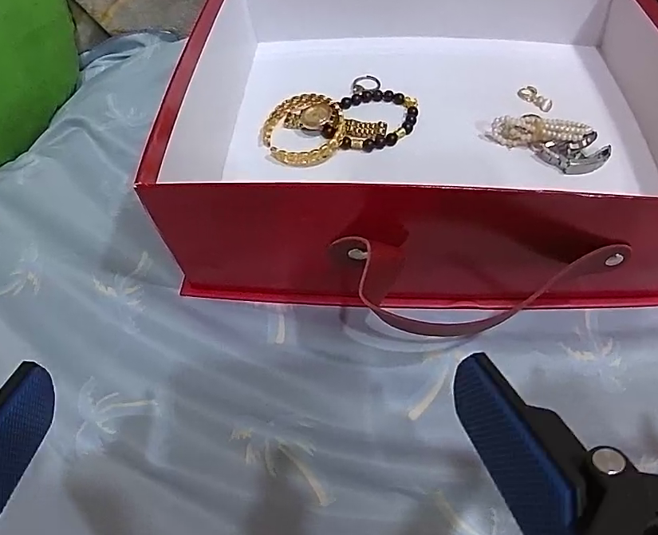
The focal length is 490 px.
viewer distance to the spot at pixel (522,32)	37 cm
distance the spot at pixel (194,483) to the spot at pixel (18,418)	14 cm
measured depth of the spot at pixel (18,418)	8 cm
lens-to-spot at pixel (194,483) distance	20 cm
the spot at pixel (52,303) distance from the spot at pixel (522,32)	42 cm
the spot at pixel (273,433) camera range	22 cm
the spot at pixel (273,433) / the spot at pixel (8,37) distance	38 cm
